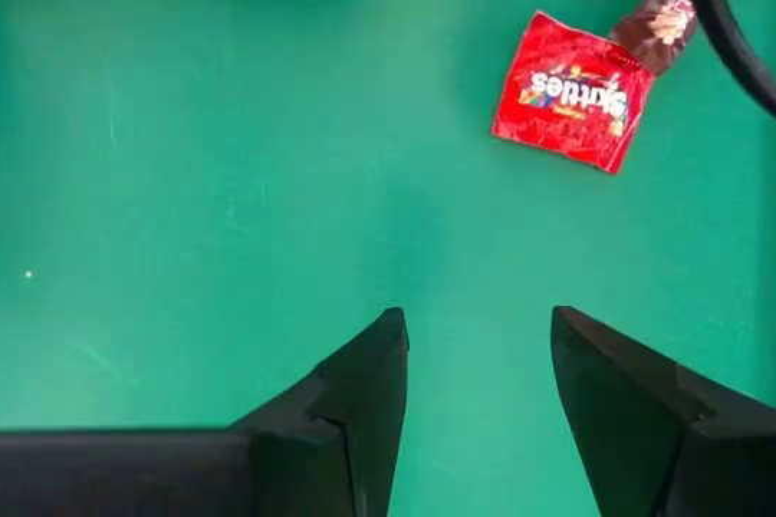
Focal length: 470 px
Which way, up or down in its own camera frame, should the end effector shift to point directly at the brown wrapper at (653, 29)? Answer in a sentence. Move up in the image.
Does the TCP fall short of the brown wrapper at (653, 29) after 0.5 metres along its heading? (Y/N) N.
Right or left: which way to slide the gripper toward the brown wrapper at (653, 29)? Tell me briefly. Going by the photo, right.
